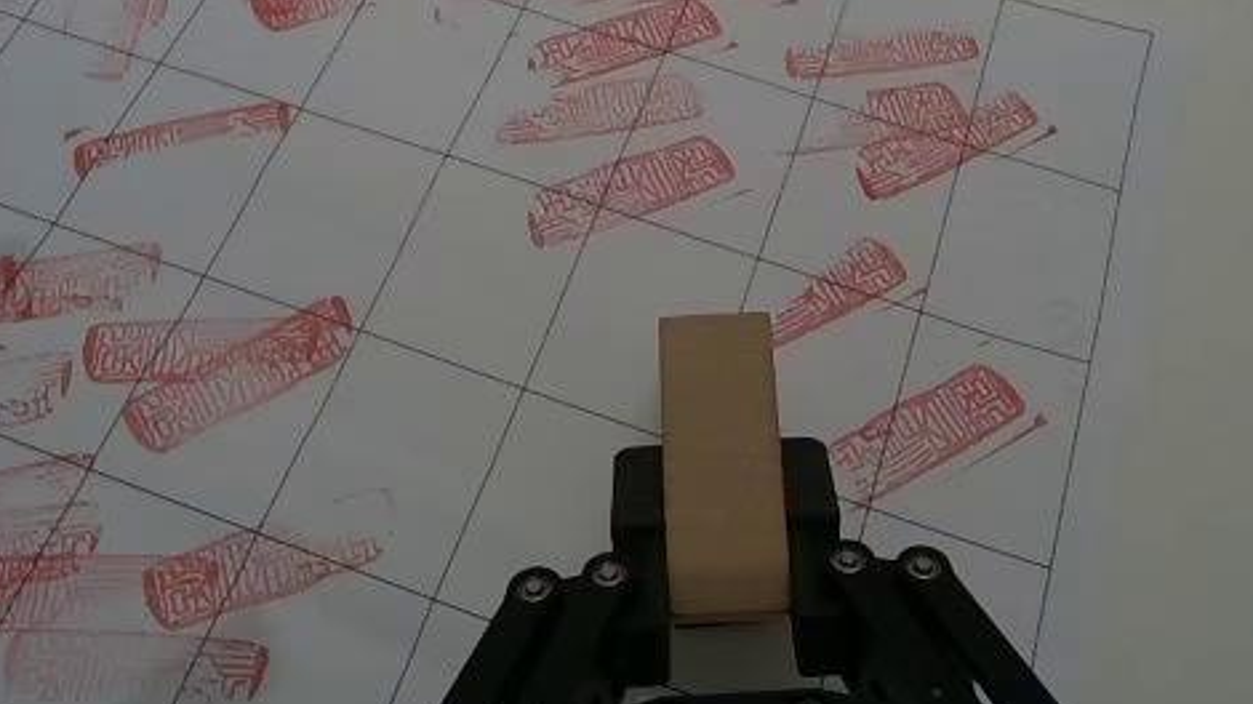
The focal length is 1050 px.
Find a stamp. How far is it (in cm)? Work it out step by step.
Pixel: (307, 342)
Opposite edges: (131, 436), (350, 320)
Apparent size = √((350 − 131)² + (436 − 320)²) = 248 px
Real size ≈ 4.3 cm
Depth = focal length × real size / apparent size = 1050 × 4.3 / 248 = 18.2 cm
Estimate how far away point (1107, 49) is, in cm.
22.2
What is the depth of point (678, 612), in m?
0.156
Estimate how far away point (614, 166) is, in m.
0.210
